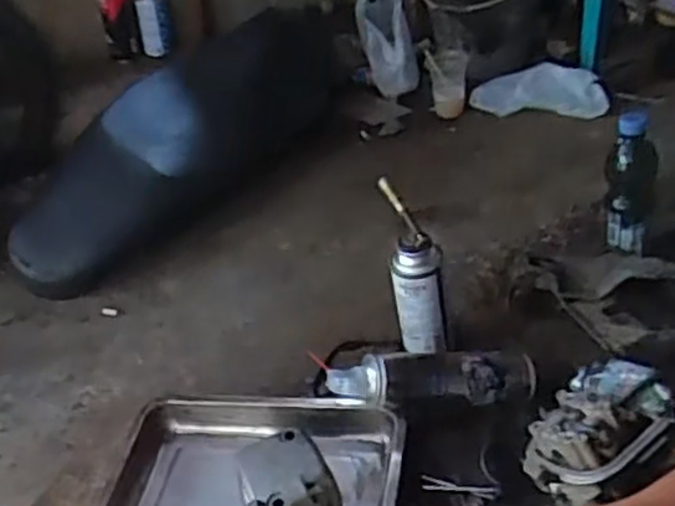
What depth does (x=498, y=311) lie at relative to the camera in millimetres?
1122

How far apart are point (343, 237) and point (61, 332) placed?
0.493 meters

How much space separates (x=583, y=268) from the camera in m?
1.053

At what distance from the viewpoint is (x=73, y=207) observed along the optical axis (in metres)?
1.368

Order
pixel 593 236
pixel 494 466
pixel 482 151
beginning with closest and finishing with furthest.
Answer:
pixel 494 466
pixel 593 236
pixel 482 151

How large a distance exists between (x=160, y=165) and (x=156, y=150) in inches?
1.05

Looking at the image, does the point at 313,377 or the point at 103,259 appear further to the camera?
the point at 103,259

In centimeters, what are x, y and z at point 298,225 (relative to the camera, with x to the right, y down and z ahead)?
(-6.9, -4.8, 135.5)

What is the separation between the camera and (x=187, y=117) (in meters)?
1.433

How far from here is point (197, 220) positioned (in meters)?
1.385

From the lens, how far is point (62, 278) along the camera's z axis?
130.8 cm

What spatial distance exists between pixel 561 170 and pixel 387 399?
620 mm

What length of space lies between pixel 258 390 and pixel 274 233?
1.174 ft

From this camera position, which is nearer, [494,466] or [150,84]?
[494,466]

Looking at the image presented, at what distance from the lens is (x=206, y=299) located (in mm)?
1266

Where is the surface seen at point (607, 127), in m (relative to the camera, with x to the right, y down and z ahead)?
(0.480, -0.224, 1.465)

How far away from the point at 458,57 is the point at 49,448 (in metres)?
1.042

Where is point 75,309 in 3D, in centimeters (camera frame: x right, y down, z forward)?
(-44.6, 9.5, 129.4)

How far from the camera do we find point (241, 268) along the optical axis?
1313 mm

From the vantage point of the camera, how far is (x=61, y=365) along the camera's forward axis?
3.849ft

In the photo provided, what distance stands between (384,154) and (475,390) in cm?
69.2

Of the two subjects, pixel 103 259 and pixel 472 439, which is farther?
pixel 103 259

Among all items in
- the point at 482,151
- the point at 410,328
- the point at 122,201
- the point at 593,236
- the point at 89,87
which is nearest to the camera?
the point at 410,328
